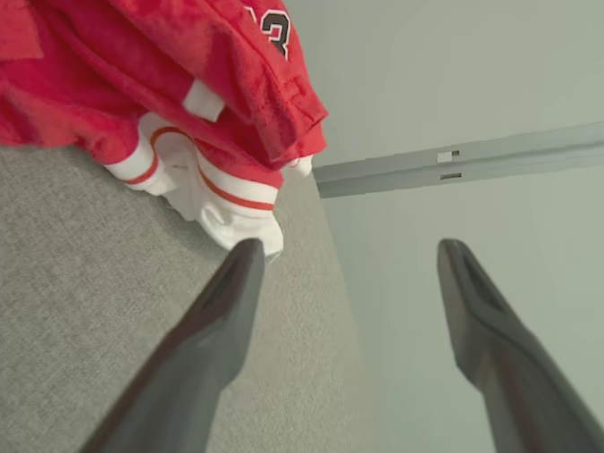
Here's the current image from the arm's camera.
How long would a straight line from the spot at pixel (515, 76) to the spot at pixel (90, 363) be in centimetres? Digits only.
61.1
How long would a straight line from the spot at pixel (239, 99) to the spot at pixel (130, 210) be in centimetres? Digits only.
7.1
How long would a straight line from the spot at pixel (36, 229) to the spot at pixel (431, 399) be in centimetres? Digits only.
103.4
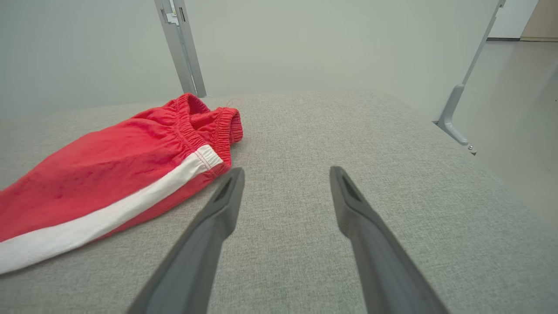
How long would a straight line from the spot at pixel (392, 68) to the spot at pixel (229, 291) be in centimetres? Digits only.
83.7
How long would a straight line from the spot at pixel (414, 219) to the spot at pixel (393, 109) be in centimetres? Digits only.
24.7
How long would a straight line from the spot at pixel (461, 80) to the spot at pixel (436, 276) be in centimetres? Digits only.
96.3
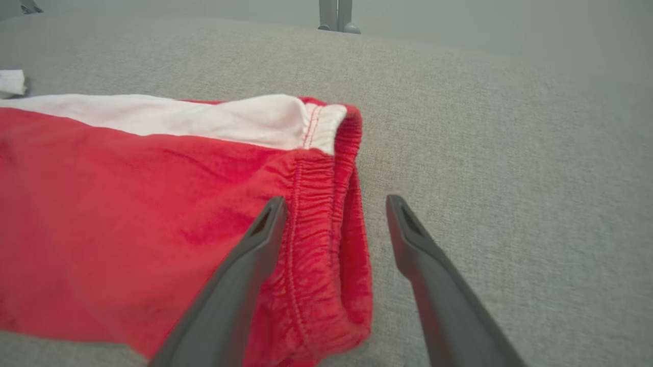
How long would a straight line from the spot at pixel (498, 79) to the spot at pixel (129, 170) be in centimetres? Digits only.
29.4
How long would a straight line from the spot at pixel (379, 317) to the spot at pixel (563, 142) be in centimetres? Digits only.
18.8
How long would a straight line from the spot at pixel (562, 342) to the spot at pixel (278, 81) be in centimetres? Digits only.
24.5
